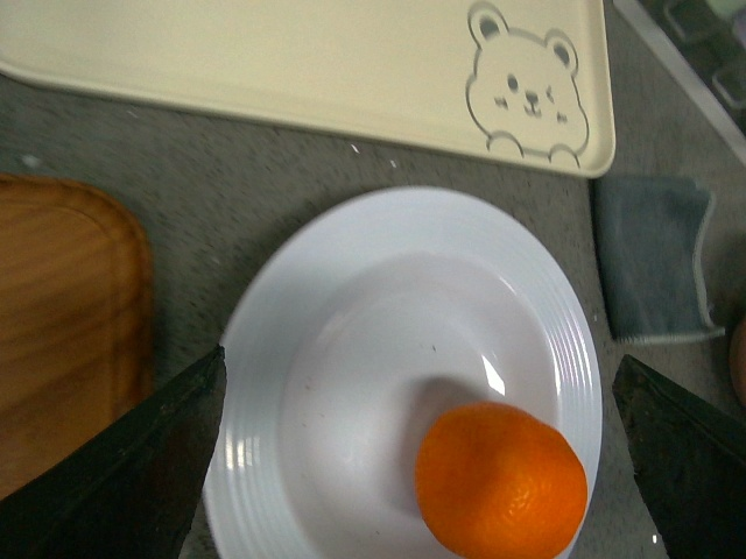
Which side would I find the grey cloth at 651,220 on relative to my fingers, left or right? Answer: Right.
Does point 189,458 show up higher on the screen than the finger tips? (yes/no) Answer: No.
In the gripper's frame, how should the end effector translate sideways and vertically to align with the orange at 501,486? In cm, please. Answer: 4.1 centimeters to the right, 9.2 centimeters down.
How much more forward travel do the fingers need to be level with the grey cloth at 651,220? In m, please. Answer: Roughly 0.250 meters.
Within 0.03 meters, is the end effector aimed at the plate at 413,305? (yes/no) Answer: No.
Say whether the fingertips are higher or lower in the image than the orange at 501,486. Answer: Higher.
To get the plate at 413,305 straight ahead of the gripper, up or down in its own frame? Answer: Down.
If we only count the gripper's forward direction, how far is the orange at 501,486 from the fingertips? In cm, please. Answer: Roughly 3.9 centimeters.
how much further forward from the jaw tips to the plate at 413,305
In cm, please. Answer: Roughly 12.7 centimeters.
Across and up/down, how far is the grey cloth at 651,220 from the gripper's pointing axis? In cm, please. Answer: 20.2 centimeters to the right, 6.5 centimeters down.
